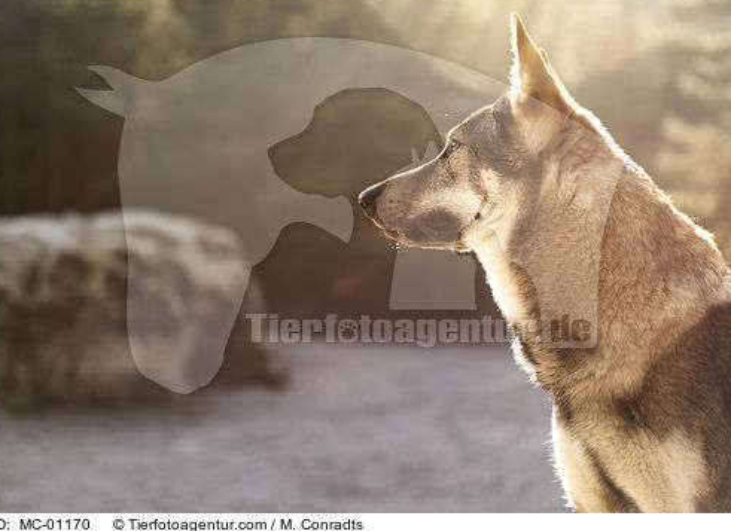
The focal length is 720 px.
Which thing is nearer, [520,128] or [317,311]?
[520,128]

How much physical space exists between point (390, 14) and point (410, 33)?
0.69 feet

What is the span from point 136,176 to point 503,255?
2990mm

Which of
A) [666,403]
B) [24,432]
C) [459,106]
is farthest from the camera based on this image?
[24,432]

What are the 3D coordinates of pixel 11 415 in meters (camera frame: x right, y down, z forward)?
(-1.92, 0.82, 3.90)

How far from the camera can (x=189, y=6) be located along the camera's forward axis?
12.8 ft

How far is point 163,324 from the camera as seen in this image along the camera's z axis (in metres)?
4.05

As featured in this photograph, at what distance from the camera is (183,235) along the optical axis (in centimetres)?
452

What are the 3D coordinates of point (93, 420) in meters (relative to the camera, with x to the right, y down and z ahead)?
(-1.50, 0.85, 3.95)

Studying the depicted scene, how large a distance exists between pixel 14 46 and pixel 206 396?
2323 millimetres

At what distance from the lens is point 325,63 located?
3580 millimetres

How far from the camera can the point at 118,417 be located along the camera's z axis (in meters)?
4.00

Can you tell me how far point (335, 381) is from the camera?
4386 millimetres

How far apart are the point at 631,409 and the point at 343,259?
3086 mm

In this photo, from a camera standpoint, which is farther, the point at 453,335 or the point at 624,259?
the point at 453,335

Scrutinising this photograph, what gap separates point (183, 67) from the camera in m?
3.91

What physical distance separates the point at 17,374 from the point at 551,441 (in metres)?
3.24

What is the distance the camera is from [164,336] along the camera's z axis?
13.1ft

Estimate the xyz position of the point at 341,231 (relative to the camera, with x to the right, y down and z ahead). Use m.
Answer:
(-0.15, -0.22, 4.52)

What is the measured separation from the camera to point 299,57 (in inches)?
142

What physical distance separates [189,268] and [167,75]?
120 centimetres

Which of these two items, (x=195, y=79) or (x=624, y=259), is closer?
(x=624, y=259)

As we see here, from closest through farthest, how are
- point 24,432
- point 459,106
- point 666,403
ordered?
1. point 666,403
2. point 459,106
3. point 24,432
